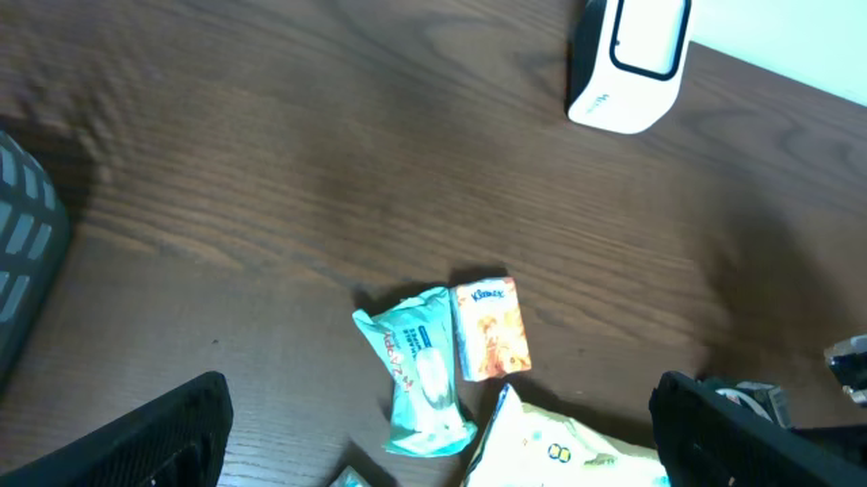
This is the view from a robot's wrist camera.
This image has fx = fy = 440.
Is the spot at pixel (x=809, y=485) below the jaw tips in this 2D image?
Yes.

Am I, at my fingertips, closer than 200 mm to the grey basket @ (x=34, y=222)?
No.

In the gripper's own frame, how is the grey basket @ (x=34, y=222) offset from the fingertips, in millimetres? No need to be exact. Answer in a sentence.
The TCP reaches the grey basket @ (x=34, y=222) after a tool-frame translation of 221 mm to the left, 23 mm down and 149 mm forward.

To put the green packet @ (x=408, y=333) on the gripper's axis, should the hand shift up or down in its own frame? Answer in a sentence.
For pointing at the green packet @ (x=408, y=333), the required vertical shift in the gripper's own frame is down.

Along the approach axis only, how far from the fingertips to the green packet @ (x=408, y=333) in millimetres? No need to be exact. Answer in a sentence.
Measured along the approach axis, the fingertips are short of the green packet @ (x=408, y=333) by 184 mm.

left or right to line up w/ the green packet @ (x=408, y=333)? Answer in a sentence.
Measured against the claw, the green packet @ (x=408, y=333) lies left.

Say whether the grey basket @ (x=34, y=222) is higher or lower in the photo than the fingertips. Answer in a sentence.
In the photo, the grey basket @ (x=34, y=222) appears higher than the fingertips.

